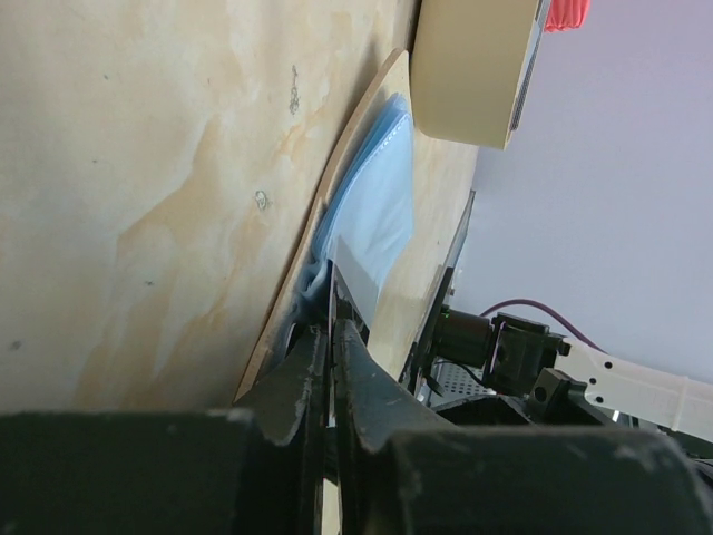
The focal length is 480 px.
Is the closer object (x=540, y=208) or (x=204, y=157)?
(x=204, y=157)

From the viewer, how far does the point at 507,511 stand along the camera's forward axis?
0.099 feet

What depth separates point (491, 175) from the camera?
2.611ft

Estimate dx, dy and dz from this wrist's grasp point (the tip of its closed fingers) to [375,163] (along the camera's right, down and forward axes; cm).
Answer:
(1.4, -5.1, -0.1)

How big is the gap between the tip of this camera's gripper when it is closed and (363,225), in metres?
0.04

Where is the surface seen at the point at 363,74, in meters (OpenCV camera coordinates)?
(0.002, -0.060, 0.149)

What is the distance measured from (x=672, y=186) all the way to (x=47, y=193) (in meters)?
0.83

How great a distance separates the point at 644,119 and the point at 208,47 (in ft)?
2.49

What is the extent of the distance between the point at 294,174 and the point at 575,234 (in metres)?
0.78

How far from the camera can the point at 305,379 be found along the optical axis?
94 mm

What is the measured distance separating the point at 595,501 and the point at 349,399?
57 mm

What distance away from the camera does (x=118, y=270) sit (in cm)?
6.8

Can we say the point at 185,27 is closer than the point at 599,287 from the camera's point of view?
Yes

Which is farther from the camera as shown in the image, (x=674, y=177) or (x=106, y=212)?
(x=674, y=177)

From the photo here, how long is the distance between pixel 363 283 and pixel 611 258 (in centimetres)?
74.2

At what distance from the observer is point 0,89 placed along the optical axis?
0.05 m

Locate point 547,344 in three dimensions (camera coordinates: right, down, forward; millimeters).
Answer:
(201, 82, 519)

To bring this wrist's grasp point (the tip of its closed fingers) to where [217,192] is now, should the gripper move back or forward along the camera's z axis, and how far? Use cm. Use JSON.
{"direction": "back", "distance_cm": 6.1}

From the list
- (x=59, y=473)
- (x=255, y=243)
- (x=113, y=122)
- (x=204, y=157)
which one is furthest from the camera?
(x=255, y=243)

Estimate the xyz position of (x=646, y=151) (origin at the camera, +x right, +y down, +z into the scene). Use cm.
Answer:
(41.2, -16.6, 70.4)

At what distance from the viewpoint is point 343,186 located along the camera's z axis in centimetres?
13.9

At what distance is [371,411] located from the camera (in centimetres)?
7.8

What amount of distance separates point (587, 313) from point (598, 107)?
35.9 centimetres

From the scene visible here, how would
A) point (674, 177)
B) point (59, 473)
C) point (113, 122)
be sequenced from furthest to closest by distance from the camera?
1. point (674, 177)
2. point (113, 122)
3. point (59, 473)

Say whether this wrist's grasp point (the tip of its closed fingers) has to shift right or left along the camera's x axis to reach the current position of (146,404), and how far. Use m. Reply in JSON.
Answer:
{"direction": "left", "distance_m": 0.028}

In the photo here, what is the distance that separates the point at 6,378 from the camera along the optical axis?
5.4 centimetres

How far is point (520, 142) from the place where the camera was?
75.3 centimetres
